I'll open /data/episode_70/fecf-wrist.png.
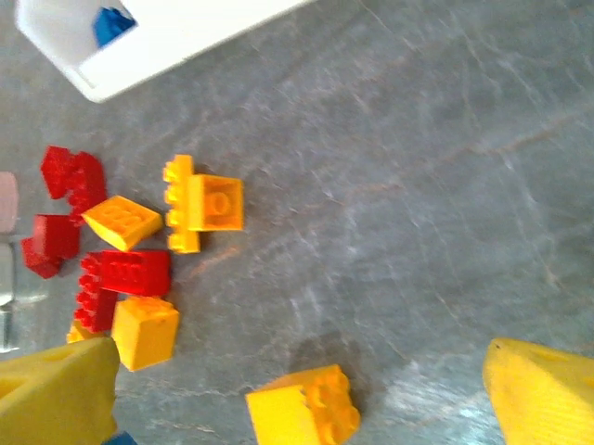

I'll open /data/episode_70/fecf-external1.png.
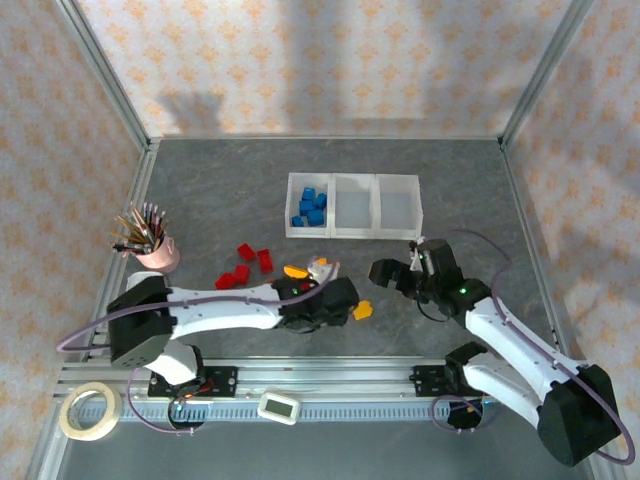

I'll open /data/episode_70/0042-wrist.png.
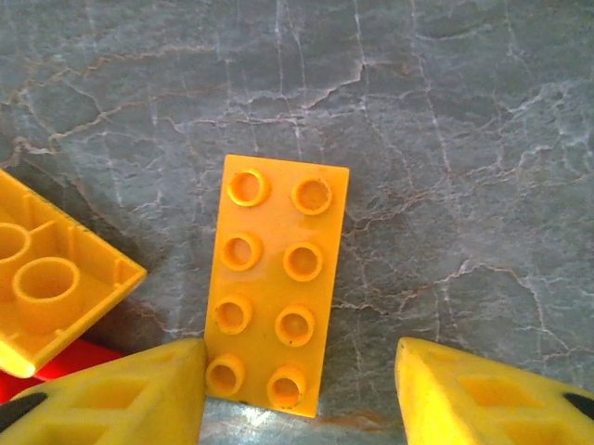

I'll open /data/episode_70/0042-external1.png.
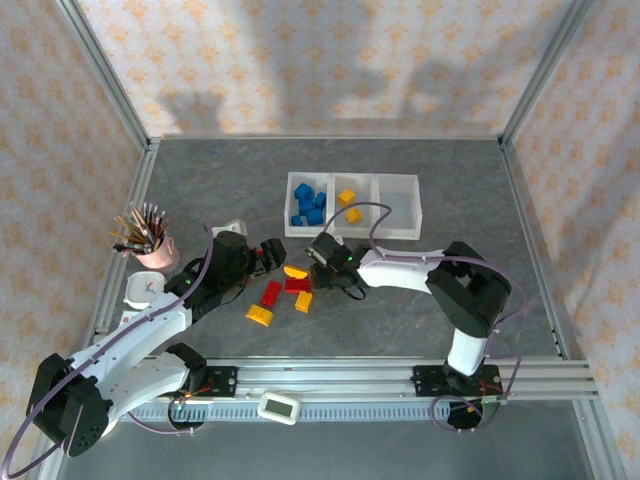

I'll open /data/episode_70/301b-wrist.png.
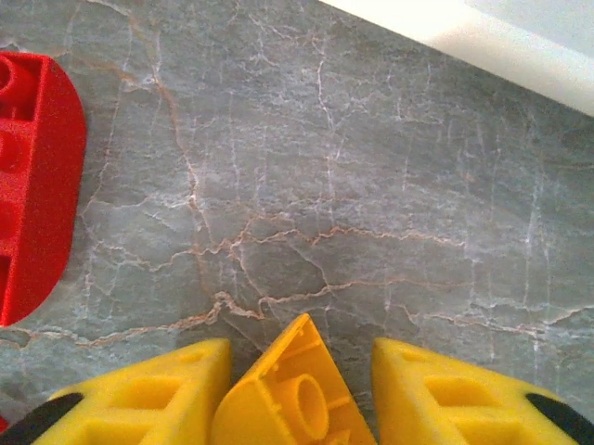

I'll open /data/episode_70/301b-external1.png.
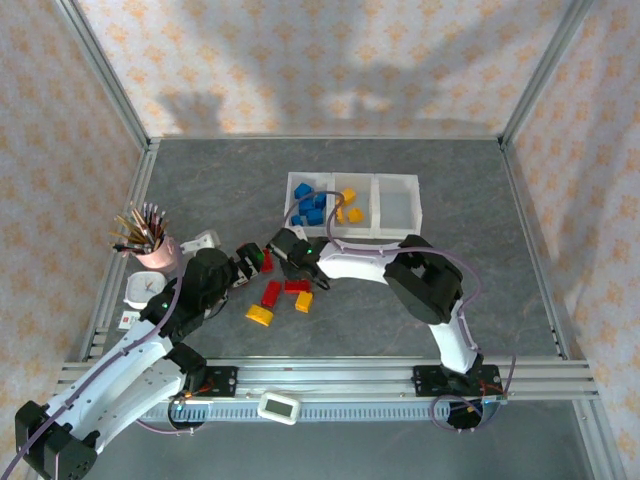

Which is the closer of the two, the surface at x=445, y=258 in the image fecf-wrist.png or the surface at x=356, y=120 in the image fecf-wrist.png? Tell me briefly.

Looks like the surface at x=445, y=258 in the image fecf-wrist.png.

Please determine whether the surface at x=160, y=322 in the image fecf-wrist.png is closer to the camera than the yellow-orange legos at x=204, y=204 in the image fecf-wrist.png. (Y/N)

N.

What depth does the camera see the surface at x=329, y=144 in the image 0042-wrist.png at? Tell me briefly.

I'd say 9.8cm.

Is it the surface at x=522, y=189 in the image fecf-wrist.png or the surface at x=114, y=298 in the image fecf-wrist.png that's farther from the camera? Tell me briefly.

The surface at x=114, y=298 in the image fecf-wrist.png, it's more distant.

